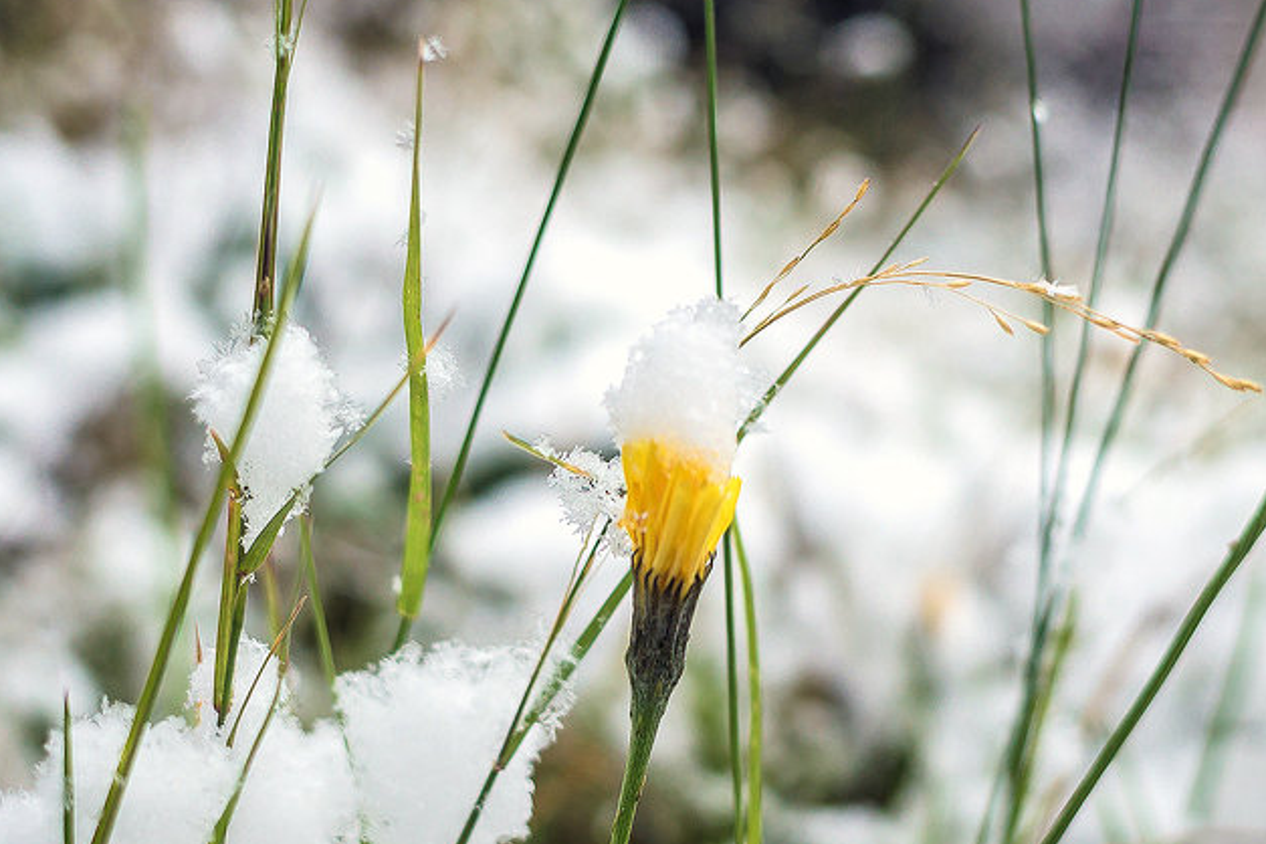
1. The slender green stalk located at [748, 842] is how far from the camera? Roughly is fine. Reply in plain English.
Close to 5 inches.
2. I'd like the distance from the camera to the green grass blade located at [416, 392]. Roughly is fine. Reply in plain English.
I'd say 5 inches.
3. How far is it from the slender green stalk located at [748, 842] over to the green grass blade located at [416, 392]? Roughly is fine. Reply in plain English.
It comes to 2 inches.
